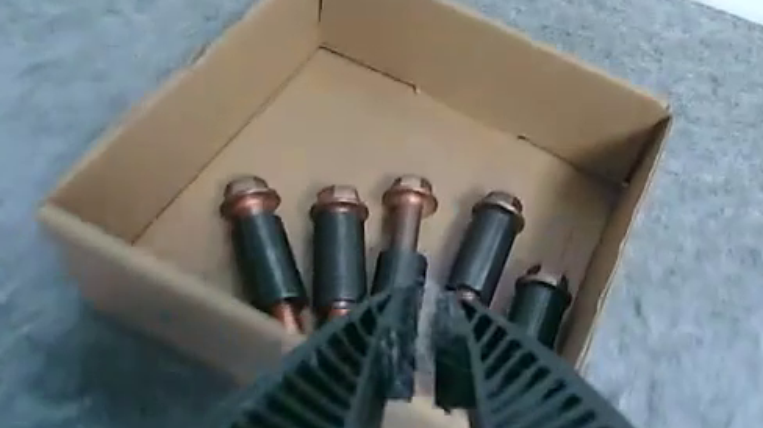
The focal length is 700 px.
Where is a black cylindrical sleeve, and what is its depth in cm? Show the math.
Position in the image: (336, 260)
Endpoints: (313, 261), (365, 261)
Size in the image = 365 − 313 = 52 px
True size ≈ 1.7 cm
Depth = focal length × true size ÷ size in the image = 700 × 1.7 ÷ 52 = 22.9 cm
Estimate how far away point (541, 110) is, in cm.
29.0
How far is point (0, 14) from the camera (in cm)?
29.3
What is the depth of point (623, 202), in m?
0.277
